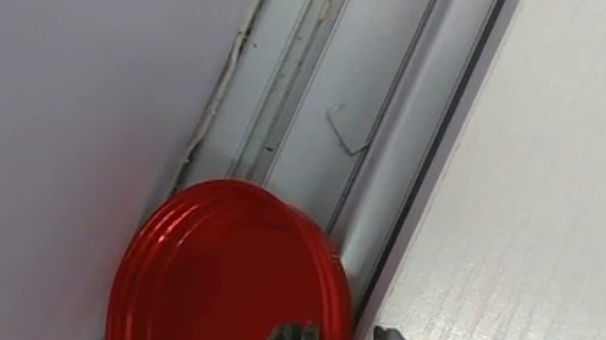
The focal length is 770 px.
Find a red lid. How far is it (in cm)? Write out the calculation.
Pixel: (231, 272)
Endpoints: (108, 327), (348, 286)
Size in pixels = sqrt((348 - 108)**2 + (327 - 286)**2) = 243 px
True size ~ 5.0 cm
Depth = focal length * true size / size in pixels = 770 * 5.0 / 243 = 15.8 cm
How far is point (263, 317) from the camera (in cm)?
15.4
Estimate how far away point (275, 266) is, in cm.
15.3
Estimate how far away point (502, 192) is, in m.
0.165
